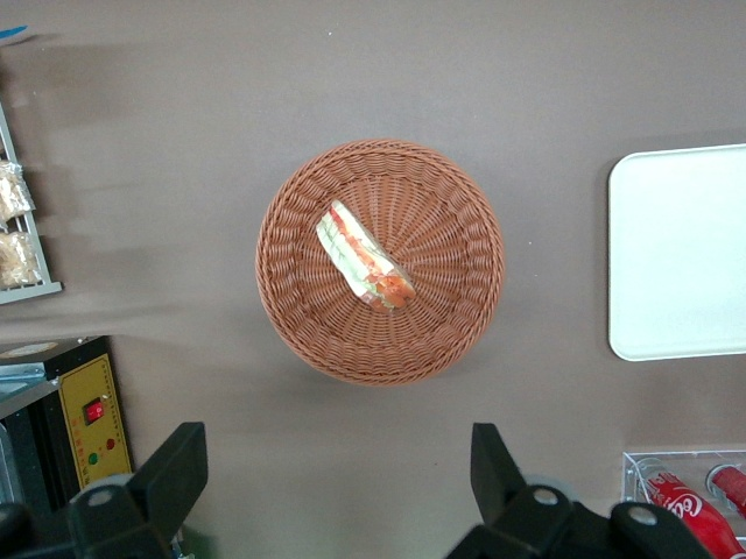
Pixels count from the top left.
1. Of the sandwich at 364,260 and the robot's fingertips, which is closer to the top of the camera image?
The sandwich at 364,260.
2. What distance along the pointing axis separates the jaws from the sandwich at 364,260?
32.0 cm.
